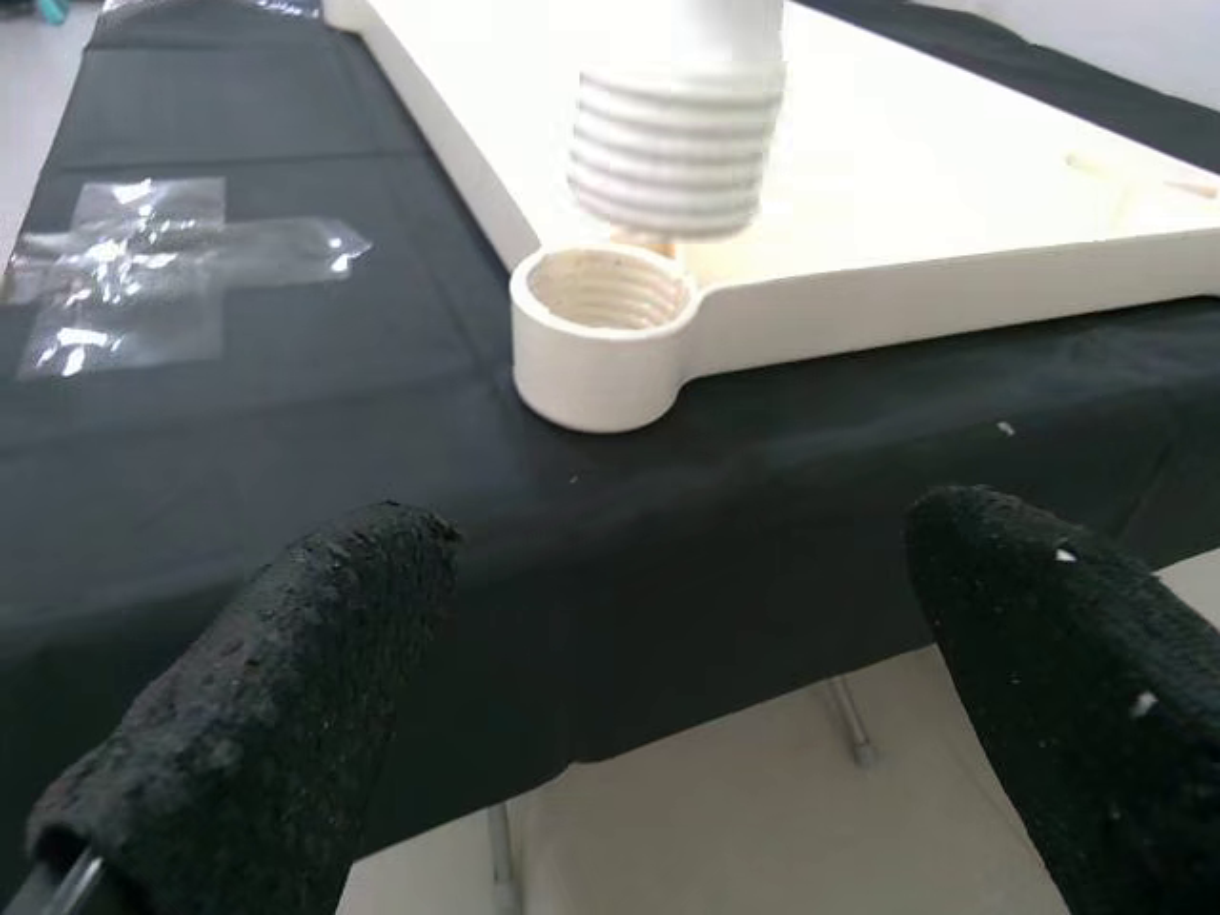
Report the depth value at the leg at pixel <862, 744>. 101.0 centimeters.
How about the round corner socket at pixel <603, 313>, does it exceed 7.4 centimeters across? No.
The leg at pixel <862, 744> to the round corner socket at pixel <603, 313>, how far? 90.9 centimeters.
